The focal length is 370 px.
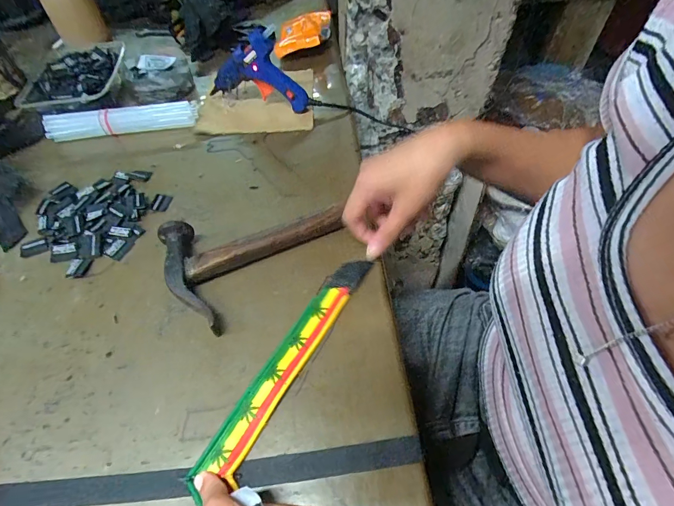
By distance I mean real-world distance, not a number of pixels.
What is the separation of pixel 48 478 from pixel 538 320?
33.5 cm

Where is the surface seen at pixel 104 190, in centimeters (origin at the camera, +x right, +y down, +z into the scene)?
(-26.7, -7.2, 42.0)

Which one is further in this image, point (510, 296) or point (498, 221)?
point (498, 221)

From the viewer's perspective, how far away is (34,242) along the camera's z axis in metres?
0.381

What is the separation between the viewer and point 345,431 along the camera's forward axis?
10.28 inches

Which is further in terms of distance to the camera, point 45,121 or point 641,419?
point 45,121

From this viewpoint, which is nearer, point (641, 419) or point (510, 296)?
point (641, 419)

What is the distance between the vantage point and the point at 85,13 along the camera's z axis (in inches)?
26.33

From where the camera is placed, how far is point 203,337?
1.023 ft

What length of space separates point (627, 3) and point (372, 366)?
3.521 ft

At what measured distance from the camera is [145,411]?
0.909ft

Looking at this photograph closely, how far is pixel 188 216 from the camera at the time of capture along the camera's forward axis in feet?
1.321

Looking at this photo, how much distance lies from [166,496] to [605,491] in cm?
25.1

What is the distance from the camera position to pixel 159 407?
27.8 cm

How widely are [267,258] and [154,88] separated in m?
0.370

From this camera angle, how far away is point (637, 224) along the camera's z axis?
16.8 centimetres

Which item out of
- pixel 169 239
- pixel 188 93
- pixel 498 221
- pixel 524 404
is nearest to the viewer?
pixel 524 404

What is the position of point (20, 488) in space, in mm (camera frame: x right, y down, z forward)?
(-213, 159, 246)

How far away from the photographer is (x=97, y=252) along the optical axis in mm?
368

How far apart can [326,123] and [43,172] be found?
1.200 feet

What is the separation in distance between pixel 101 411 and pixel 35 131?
1.391 ft

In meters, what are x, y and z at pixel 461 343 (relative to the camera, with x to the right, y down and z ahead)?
(0.146, 0.106, 0.430)

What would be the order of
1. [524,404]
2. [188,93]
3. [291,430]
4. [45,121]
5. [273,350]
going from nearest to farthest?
[524,404], [291,430], [273,350], [45,121], [188,93]
